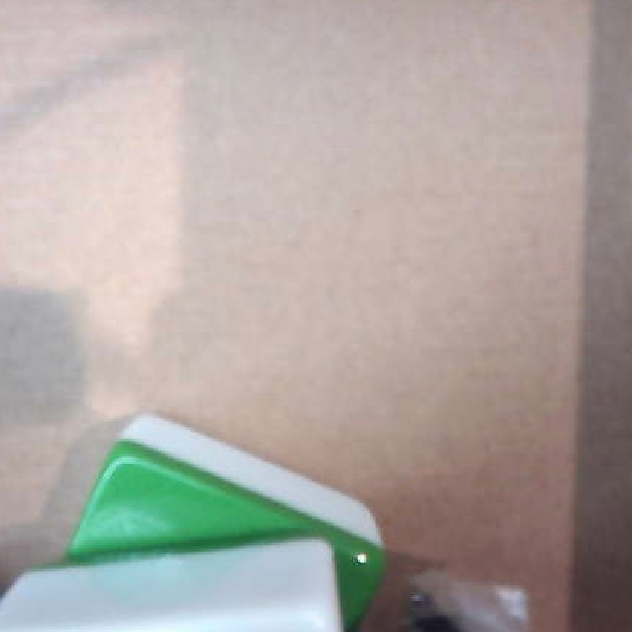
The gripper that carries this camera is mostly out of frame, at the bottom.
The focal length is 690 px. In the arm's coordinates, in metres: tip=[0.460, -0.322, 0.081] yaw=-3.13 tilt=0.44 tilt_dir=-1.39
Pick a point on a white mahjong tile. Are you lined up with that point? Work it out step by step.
White mahjong tile: at (162, 625)
Spot straight below the gripper: (196, 612)
Offset right in the image ~ -0.001 m
Offset up in the image ~ 0.007 m
Image right, in the arm's axes = (cos(yaw), sin(yaw)) = (cos(-3.13), sin(-3.13)) = (-1.000, -0.012)
Image up, in the arm's axes = (-sin(yaw), cos(yaw)) = (0.012, -1.000)
Move = offset right * image right + offset up * image up = -0.001 * (-1.000, -0.012) + 0.007 * (0.012, -1.000) = (0.001, -0.007) m
Target = tip + move = (0.460, -0.322) + (0.001, -0.007) = (0.461, -0.329) m
Distance to move = sqrt(0.001**2 + (-0.007)**2) = 0.007 m
Lined up (within 0.02 m)? 0.007 < 0.02, so yes
